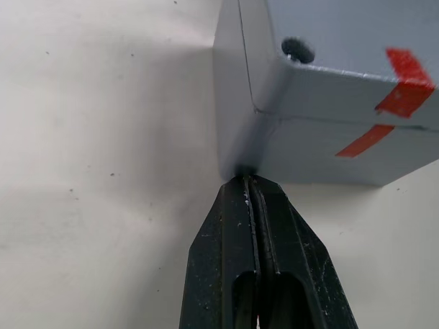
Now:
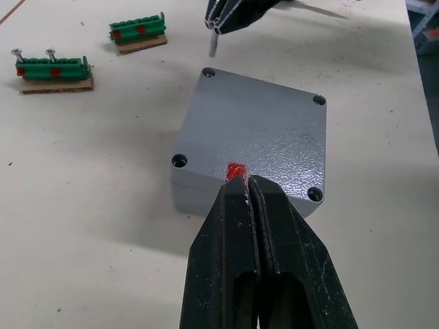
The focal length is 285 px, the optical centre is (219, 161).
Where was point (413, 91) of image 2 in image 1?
out of view
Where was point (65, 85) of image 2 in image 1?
out of view
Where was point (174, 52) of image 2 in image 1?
out of view
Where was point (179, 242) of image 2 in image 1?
[205, 178]
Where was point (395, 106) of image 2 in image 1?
out of view
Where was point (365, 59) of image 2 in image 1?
out of view
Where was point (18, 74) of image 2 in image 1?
out of view
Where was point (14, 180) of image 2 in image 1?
out of view
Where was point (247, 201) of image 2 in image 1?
on the gripper
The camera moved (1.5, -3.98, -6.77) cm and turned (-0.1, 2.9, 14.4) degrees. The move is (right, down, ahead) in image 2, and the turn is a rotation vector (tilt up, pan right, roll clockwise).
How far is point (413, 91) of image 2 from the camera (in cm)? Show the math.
In image 1: out of view, so can't triangulate
Depth by eye ≈ 26.6 cm
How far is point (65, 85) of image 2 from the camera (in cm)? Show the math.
In image 1: out of view, so can't triangulate
Depth by eye ≈ 21.0 cm
